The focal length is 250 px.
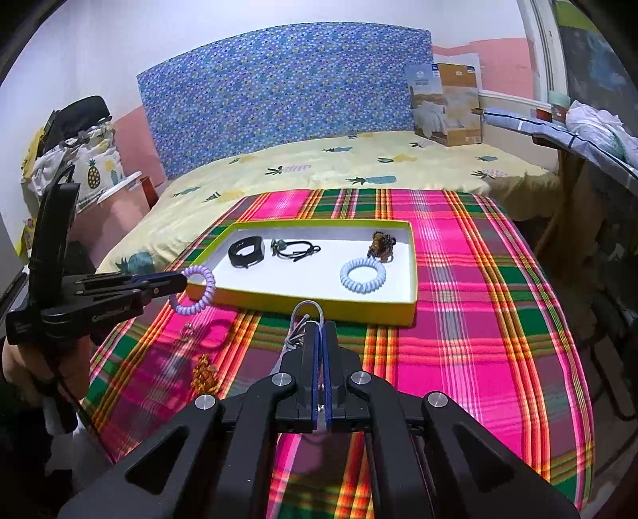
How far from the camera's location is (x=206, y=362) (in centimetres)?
21.0

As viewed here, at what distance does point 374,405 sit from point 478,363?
168 mm

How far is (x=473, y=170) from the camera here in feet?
2.539

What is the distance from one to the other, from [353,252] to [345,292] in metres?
0.077

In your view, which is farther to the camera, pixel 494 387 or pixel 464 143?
pixel 464 143

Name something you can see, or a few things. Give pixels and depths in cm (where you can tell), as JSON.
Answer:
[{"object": "yellow-rimmed white tray", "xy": [413, 308], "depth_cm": 20.1}, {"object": "pale blue coil tie", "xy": [363, 274]}, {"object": "grey cord", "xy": [294, 338]}, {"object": "purple coil tie", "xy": [195, 292]}, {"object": "black band", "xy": [246, 252]}, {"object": "plaid cloth", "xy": [459, 319], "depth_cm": 21.3}]

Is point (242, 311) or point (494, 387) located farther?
point (242, 311)

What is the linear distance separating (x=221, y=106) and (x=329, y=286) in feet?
4.799

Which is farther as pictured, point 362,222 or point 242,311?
point 362,222

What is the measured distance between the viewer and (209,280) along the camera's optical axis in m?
0.211

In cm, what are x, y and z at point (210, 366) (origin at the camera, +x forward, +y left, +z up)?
(21.0, 10.4, -9.5)

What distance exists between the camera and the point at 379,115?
1.352 metres

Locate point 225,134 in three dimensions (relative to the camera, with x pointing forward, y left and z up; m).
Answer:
(1.283, 0.570, 0.824)

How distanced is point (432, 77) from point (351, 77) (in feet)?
1.657

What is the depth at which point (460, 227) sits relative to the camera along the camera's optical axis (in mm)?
337

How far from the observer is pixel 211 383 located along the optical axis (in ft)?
0.627

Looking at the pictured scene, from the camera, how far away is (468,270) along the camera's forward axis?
10.33 inches

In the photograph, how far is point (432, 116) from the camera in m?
1.153
